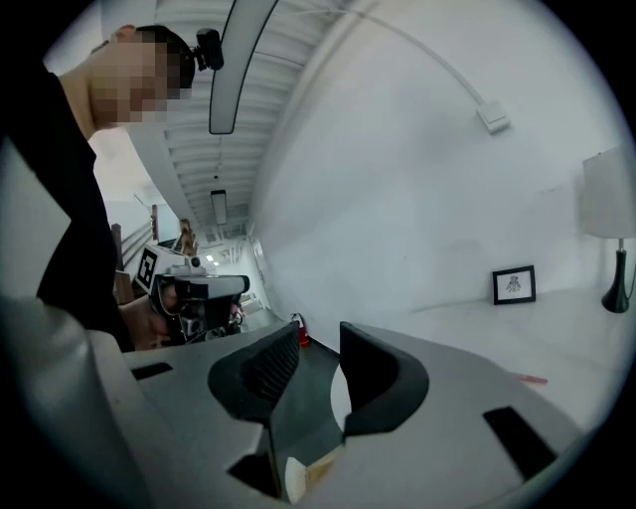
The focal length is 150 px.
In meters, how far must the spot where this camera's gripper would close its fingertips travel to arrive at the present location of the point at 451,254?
0.615

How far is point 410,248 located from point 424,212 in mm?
163

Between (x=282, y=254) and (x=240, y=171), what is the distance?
1.351m

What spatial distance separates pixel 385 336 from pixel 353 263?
845 millimetres

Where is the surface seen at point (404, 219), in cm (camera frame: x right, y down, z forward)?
(37.1, -14.1, 58.4)

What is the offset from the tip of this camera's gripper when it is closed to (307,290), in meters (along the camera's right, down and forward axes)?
(-0.105, 0.352, 1.429)

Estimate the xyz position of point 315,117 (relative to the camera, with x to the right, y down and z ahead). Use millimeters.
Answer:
(-19, -920, 827)

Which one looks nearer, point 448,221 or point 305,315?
point 448,221

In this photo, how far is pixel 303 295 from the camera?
1646 millimetres

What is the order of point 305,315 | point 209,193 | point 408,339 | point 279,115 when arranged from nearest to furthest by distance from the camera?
point 408,339
point 279,115
point 305,315
point 209,193

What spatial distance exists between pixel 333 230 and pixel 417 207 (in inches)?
21.63

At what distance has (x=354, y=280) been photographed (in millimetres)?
934

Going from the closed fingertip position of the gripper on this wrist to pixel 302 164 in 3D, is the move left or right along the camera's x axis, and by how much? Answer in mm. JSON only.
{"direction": "left", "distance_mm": 116}

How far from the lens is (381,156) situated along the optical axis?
586mm

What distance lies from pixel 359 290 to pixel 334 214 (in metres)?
0.512

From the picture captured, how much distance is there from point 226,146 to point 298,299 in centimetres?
201.3

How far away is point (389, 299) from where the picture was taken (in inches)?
29.19

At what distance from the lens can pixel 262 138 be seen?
56.79 inches

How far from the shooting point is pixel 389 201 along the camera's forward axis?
623 millimetres

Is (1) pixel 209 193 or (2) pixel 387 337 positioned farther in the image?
(1) pixel 209 193

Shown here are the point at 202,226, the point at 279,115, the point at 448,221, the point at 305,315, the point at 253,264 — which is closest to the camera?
the point at 448,221

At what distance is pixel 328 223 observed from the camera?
1005mm

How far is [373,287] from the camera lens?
81.5cm

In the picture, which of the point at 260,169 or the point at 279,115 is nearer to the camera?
the point at 279,115

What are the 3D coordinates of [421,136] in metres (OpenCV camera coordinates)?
(0.394, -0.440, 0.420)

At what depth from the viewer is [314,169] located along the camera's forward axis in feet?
3.224

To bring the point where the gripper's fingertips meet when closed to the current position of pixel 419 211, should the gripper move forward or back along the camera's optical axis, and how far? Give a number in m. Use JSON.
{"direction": "forward", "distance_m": 0.416}
